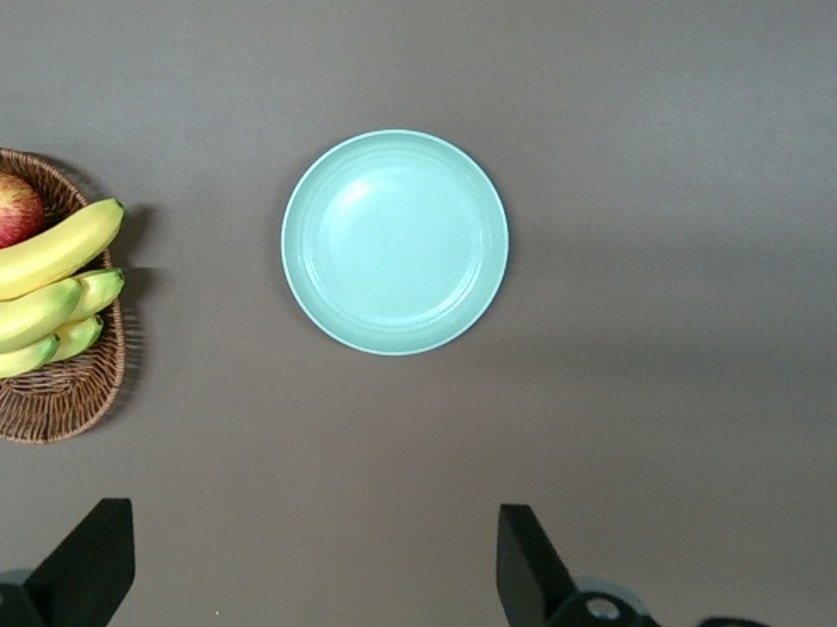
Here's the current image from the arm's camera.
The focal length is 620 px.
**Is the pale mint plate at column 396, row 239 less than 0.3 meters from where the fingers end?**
No.

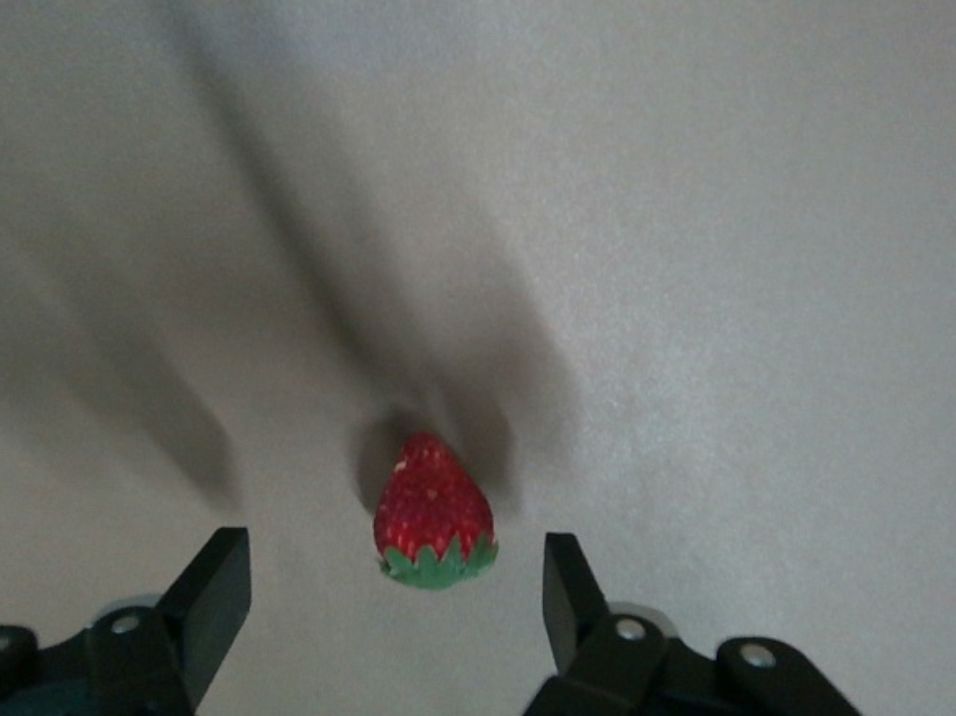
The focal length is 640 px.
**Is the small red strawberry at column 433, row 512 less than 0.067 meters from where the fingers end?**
Yes.

